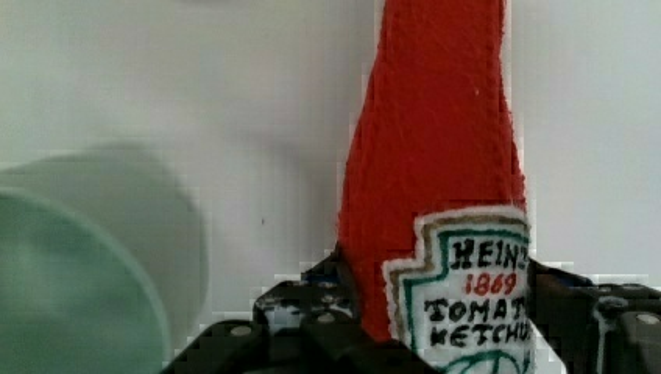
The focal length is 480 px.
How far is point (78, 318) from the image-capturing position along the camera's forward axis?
21.9 cm

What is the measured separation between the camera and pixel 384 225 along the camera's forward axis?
15.1 centimetres

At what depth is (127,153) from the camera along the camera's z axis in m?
0.223

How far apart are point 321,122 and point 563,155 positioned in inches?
4.34

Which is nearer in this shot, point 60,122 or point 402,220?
point 402,220

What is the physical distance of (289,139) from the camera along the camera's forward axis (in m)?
0.224

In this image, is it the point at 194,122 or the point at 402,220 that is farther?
the point at 194,122

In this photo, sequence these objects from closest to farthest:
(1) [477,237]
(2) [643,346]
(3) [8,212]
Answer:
(2) [643,346] → (1) [477,237] → (3) [8,212]

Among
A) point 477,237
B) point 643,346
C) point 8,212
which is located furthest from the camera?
point 8,212

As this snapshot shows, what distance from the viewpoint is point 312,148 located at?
22.4 centimetres

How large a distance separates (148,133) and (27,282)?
8.7 centimetres

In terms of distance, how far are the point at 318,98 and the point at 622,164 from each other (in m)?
0.140

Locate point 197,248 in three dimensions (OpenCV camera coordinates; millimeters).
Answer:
(-65, 31, 222)

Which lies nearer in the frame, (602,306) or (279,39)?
(602,306)

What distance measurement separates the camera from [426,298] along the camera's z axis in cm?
14.5

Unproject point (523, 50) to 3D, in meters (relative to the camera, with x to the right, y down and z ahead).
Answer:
(0.084, -0.060, 0.220)

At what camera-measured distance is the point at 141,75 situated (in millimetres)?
221

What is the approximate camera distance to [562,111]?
0.717 ft

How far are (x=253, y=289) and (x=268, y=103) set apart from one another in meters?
0.086

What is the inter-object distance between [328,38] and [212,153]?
7.6 centimetres

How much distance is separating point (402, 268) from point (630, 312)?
5.9 centimetres

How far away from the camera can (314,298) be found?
0.124 meters

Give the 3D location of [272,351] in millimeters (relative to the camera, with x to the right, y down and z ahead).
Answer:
(-14, 37, 104)
